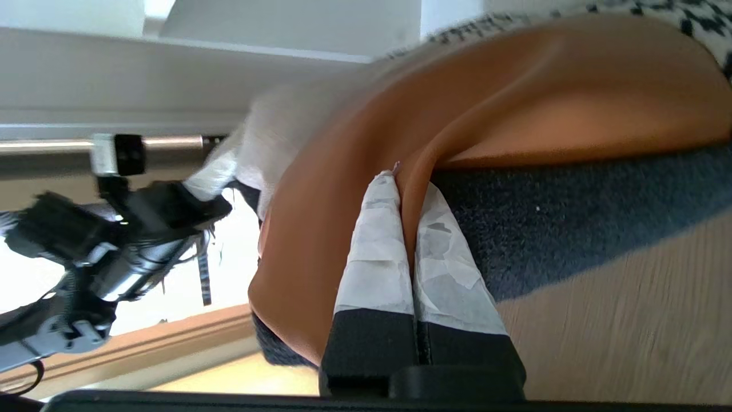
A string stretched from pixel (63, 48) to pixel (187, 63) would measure 5.0 inches.
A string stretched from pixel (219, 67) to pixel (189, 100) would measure 2.4 inches.
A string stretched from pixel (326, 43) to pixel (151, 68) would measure 9.5 inches.
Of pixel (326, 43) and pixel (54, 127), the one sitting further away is pixel (326, 43).
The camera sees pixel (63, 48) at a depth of 16.5 inches.
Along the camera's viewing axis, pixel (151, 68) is 18.4 inches out.
